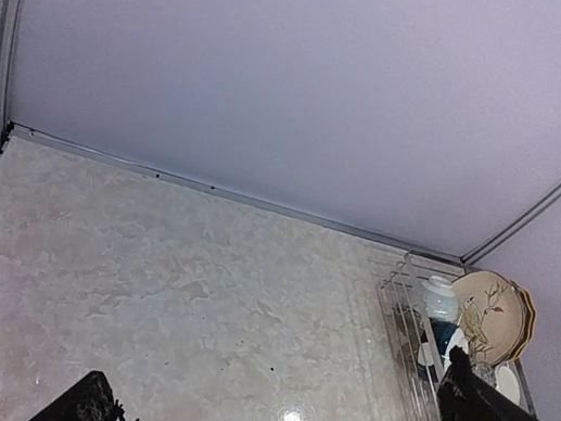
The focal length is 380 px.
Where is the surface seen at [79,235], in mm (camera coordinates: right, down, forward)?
(-275, 36, 476)

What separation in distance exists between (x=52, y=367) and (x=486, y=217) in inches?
38.61

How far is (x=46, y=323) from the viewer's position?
38.3 cm

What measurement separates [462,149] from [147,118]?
1.911 feet

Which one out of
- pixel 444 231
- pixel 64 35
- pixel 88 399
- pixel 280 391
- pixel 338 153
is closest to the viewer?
pixel 88 399

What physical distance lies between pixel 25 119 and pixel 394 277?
0.77 metres

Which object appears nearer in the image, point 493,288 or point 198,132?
point 198,132

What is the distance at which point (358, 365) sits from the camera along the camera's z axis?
0.60 meters

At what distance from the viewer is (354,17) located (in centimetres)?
46.4

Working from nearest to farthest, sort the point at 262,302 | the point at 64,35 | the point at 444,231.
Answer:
1. the point at 64,35
2. the point at 262,302
3. the point at 444,231

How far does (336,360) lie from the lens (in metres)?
0.58

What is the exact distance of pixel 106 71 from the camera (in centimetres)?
47.5

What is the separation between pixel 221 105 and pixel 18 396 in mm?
475

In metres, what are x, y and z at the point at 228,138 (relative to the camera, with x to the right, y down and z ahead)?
(-0.084, -0.116, 0.606)

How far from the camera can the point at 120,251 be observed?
19.70 inches

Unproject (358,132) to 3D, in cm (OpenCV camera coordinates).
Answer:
(13.2, -13.1, 63.1)

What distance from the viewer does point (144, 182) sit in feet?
1.95

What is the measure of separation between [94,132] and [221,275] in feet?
1.00

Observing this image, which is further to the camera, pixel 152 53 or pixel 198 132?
pixel 198 132

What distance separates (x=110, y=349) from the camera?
41.0cm

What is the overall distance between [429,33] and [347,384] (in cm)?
54.9

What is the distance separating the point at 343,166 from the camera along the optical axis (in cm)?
69.1

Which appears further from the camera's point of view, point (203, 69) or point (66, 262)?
point (203, 69)
